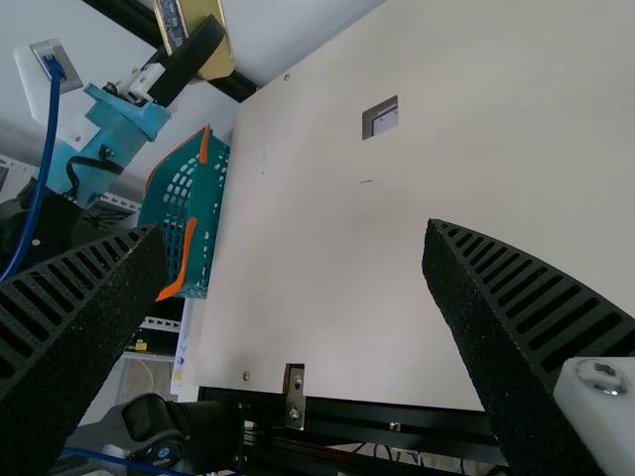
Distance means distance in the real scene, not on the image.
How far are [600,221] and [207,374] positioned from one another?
604mm

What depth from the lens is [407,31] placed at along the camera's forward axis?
57.4cm

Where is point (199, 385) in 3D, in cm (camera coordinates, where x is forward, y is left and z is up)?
(67.2, 20.5, -25.6)

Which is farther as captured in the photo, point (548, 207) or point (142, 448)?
point (142, 448)

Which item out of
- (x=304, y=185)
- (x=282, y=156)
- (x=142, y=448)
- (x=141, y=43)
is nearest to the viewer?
(x=142, y=448)

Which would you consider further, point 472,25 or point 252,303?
point 252,303

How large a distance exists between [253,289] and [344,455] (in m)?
0.295

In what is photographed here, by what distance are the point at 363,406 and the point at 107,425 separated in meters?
0.298

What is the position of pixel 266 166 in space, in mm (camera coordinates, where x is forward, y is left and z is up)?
(734, 98, 135)

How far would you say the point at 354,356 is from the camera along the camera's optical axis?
0.472m

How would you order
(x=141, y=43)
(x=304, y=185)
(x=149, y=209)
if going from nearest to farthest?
(x=304, y=185)
(x=141, y=43)
(x=149, y=209)

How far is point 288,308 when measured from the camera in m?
0.578

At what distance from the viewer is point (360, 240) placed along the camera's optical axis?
51.9 cm

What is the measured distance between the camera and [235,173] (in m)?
0.806

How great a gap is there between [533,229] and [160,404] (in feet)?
1.575

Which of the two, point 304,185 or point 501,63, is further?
point 304,185

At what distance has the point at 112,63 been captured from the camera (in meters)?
0.838

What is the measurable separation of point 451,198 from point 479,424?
0.234 metres

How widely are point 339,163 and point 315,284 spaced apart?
187 mm

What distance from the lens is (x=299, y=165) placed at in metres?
0.662

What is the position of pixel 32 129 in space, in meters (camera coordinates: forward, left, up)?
(1.067, 0.793, 0.300)

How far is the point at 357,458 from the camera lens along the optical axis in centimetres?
44.3

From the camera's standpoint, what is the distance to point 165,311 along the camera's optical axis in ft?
4.614
